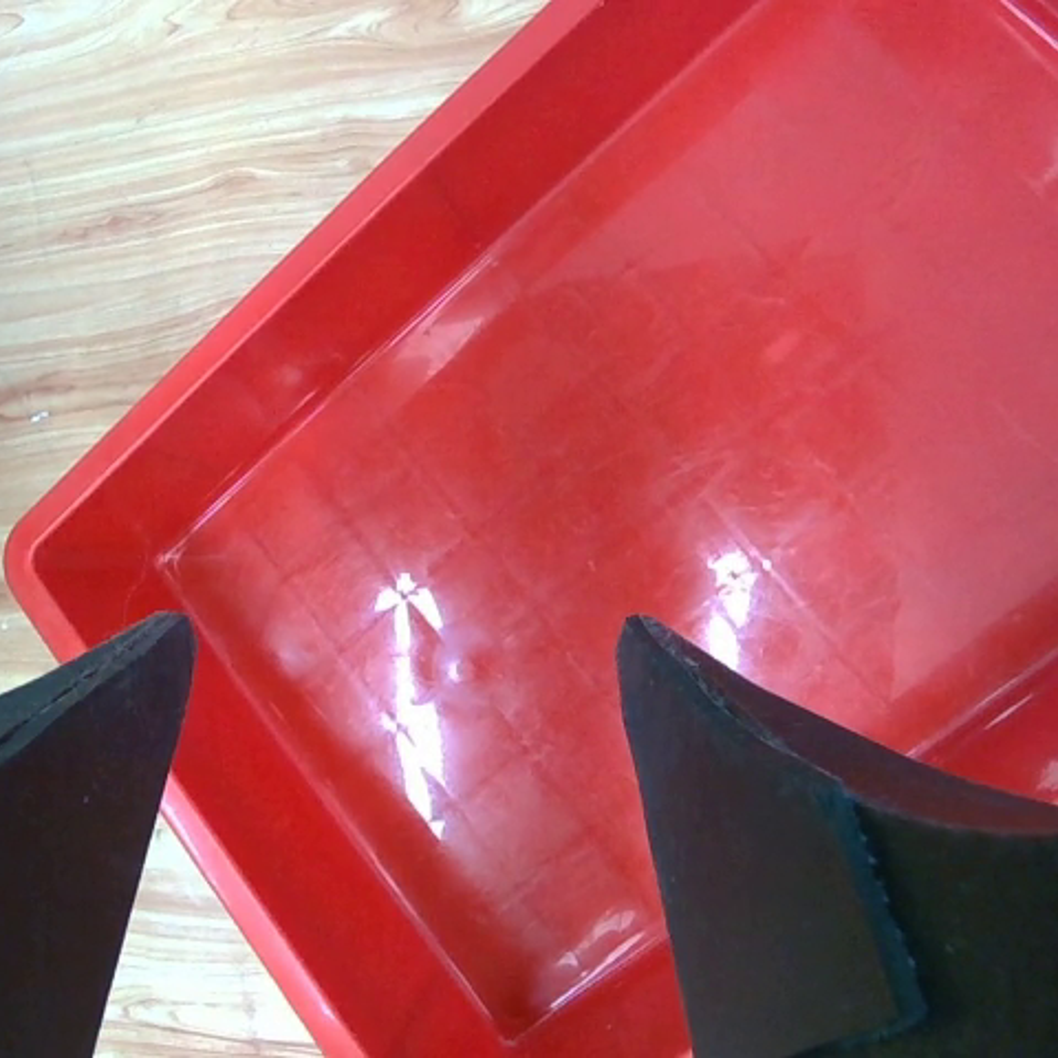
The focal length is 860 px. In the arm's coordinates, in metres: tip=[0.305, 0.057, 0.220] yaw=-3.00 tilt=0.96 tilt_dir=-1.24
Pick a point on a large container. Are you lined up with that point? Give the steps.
Large container: pixel (732, 325)
Where the gripper would land if it went straight down: (547, 608)
Gap right in the image ≈ 0.072 m
Gap up in the image ≈ 0.111 m
Image right, in the arm's axes = (cos(yaw), sin(yaw)) = (cos(-3.00), sin(-3.00)) = (-0.990, -0.141)
Image up, in the arm's axes = (-sin(yaw), cos(yaw)) = (0.141, -0.990)
Move = gap right * image right + gap up * image up = 0.072 * (-0.990, -0.141) + 0.111 * (0.141, -0.990) = (-0.056, -0.120) m
Goal = tip + move = (0.305, 0.057) + (-0.056, -0.120) = (0.249, -0.063) m
Distance to move = sqrt((-0.056)^2 + (-0.120)^2) = 0.132 m
Lined up (within 0.02 m)? 0.132 >= 0.02, so no
